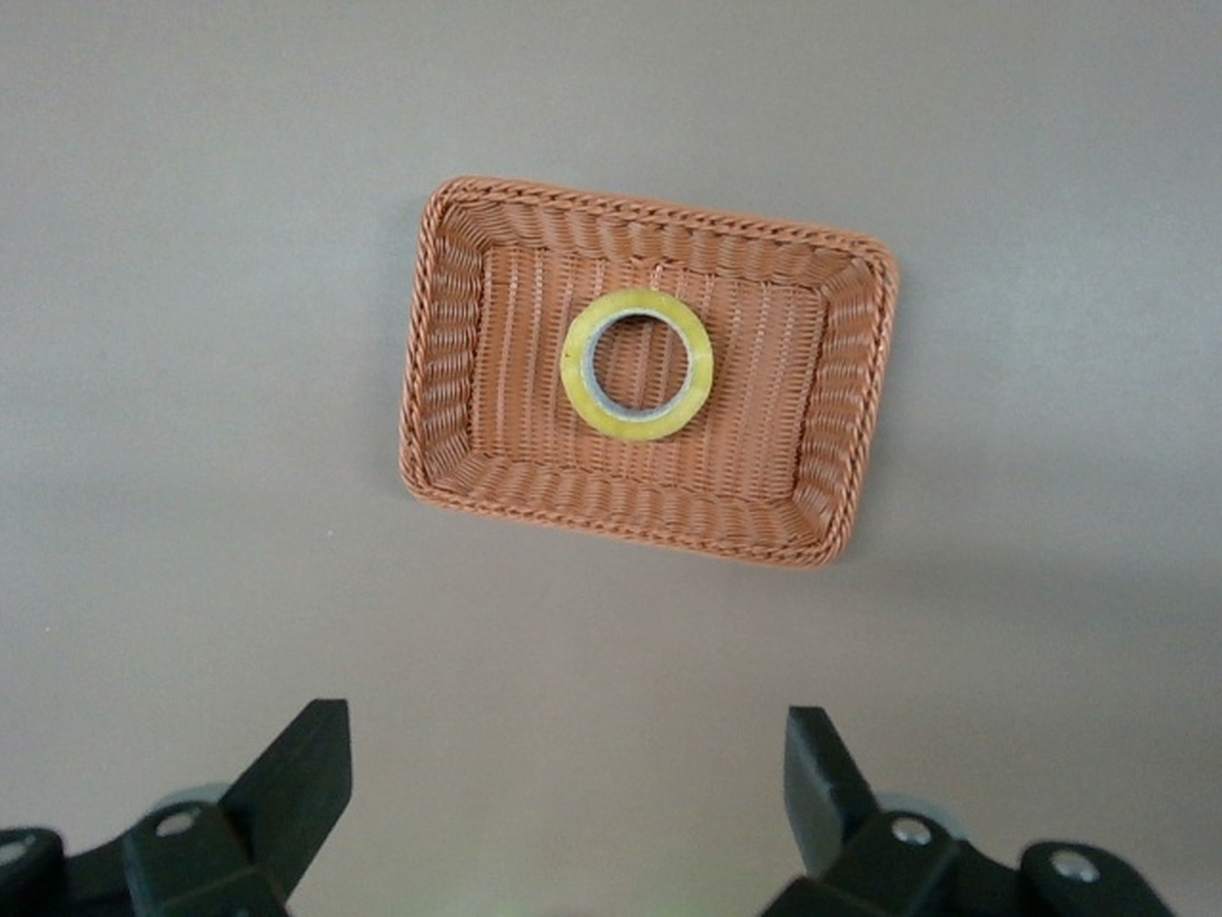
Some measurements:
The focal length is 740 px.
**If you set the tape next to the basket at (757, 482) on a table, which would be smaller?**
The tape.

**the spot where the basket at (757, 482) is: what camera-relative move (left/right, up/down, forward/back) gets the tape at (600, 411) there? (Unit: centimetres)**
Right 12.5 cm, down 5.4 cm and forward 3.9 cm.

